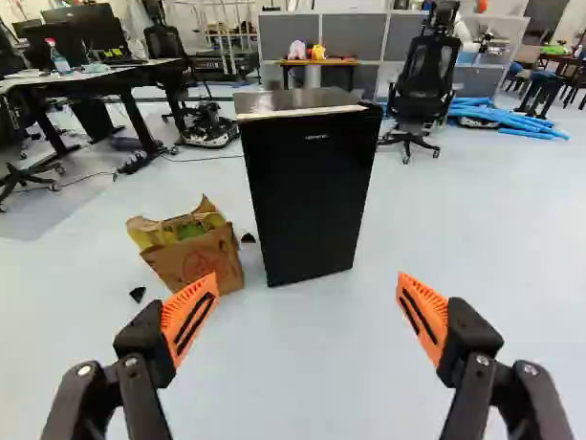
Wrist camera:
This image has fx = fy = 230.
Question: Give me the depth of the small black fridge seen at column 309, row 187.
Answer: ~829 mm

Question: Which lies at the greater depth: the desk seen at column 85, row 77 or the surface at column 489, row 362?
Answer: The desk seen at column 85, row 77

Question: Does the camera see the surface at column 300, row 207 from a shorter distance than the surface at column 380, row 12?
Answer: Yes

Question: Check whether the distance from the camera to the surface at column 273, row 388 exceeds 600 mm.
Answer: Yes

